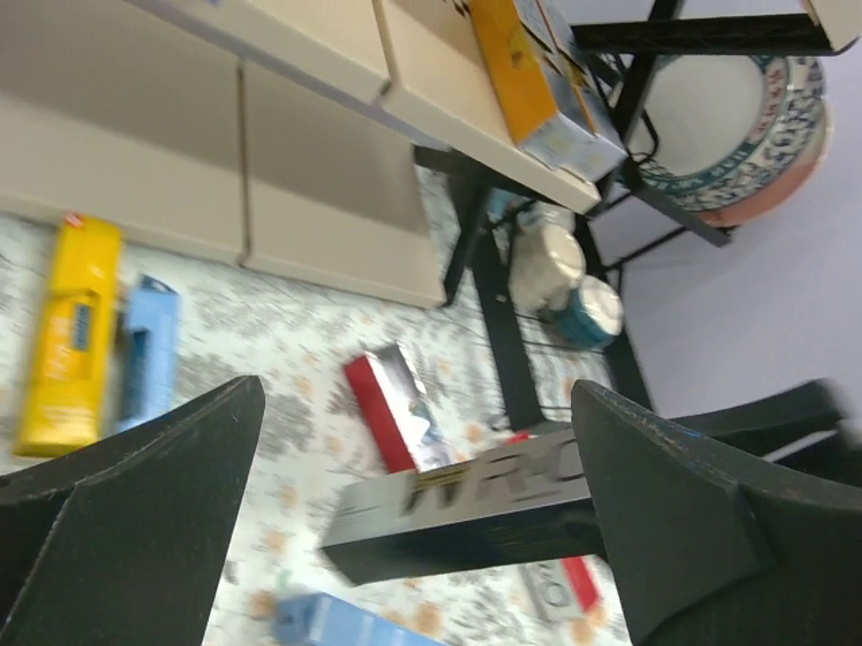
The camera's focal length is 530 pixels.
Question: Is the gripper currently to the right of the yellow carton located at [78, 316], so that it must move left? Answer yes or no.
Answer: yes

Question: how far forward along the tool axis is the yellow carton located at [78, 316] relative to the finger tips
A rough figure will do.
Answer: 5 inches

